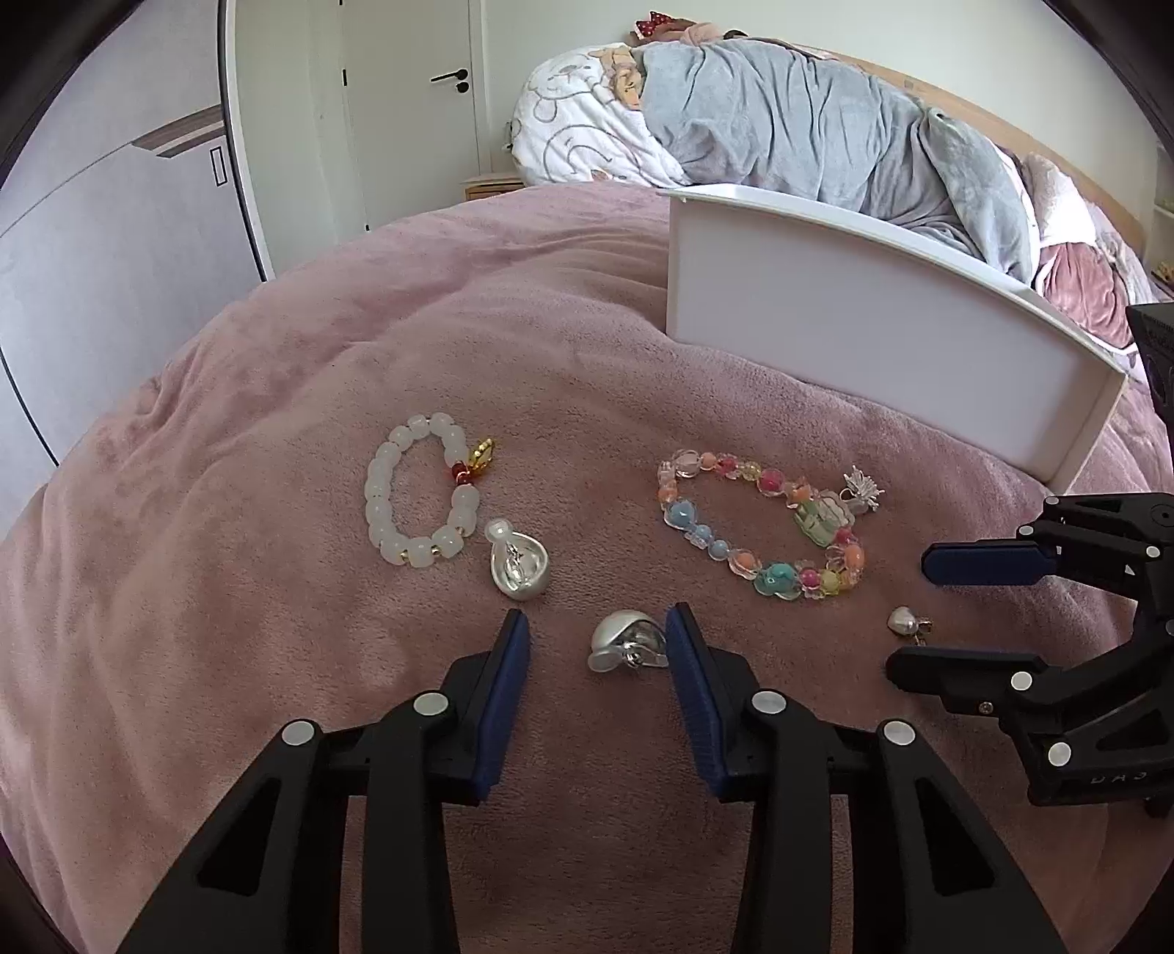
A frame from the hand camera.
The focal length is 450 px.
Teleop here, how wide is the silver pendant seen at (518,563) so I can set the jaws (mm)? I'd put it at 19 mm.
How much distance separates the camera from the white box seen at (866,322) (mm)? The depth is 192 mm.
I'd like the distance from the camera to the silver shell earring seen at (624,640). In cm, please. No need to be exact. Around 12 cm.
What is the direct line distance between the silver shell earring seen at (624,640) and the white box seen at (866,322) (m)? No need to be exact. Close to 0.20 m.
